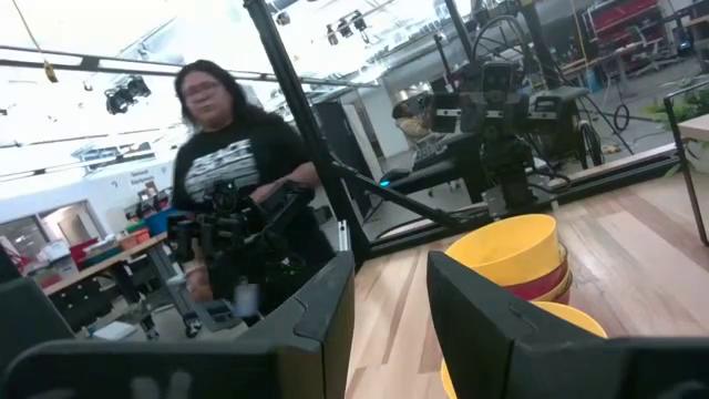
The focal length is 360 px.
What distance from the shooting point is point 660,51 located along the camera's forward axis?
376.4cm

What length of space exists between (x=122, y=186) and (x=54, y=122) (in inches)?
37.16

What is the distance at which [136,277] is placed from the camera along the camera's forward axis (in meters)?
3.246

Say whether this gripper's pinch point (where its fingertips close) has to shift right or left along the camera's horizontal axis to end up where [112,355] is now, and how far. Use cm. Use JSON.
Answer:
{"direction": "left", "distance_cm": 3.5}

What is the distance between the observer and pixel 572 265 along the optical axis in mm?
483

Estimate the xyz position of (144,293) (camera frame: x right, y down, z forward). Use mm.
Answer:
(-1948, 823, 3276)

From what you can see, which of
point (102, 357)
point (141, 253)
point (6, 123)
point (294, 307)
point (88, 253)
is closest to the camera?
point (102, 357)

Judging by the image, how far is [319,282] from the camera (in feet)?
0.269

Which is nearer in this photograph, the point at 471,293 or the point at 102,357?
the point at 102,357

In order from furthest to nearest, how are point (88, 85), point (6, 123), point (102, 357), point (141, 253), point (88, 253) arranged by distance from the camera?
point (88, 85) > point (6, 123) > point (141, 253) > point (88, 253) > point (102, 357)

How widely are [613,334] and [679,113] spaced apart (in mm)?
422

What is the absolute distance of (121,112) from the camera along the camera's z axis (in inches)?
169.38

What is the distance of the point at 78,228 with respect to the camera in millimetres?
3973

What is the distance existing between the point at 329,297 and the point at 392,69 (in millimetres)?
4610

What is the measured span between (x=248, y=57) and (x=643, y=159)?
4.450 meters

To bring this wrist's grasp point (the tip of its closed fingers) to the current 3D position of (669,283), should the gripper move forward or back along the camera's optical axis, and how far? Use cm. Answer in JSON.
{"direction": "forward", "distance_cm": 26.9}

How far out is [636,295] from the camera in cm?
38.0

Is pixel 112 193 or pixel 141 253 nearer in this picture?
pixel 141 253

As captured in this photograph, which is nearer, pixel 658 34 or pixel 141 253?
pixel 141 253

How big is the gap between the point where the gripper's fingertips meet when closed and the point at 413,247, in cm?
69.5

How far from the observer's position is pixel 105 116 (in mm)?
4232

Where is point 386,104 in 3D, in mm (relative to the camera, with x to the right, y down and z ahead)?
(356, -1214, 4444)

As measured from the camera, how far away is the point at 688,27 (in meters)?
3.658

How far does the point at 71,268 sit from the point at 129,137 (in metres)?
2.093

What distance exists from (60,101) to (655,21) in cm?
643.3

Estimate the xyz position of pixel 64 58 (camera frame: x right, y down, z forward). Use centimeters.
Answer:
(-305.7, -151.7, 372.8)

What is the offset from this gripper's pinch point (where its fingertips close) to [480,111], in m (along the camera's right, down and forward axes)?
(0.174, -0.156, 0.429)
